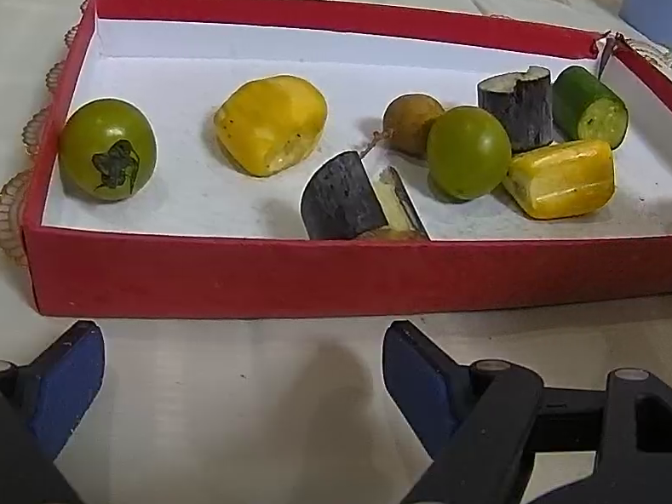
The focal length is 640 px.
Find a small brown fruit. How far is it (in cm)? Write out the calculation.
Location: (410, 122)
Edges: (397, 149), (422, 93)
Apparent span = √((422 − 397)² + (149 − 93)²) = 61 px
True span ≈ 2.7 cm
Depth = focal length × true span / apparent span = 640 × 2.7 / 61 = 28.3 cm
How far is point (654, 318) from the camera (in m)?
0.20
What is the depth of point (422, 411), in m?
0.11
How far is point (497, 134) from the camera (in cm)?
23.8
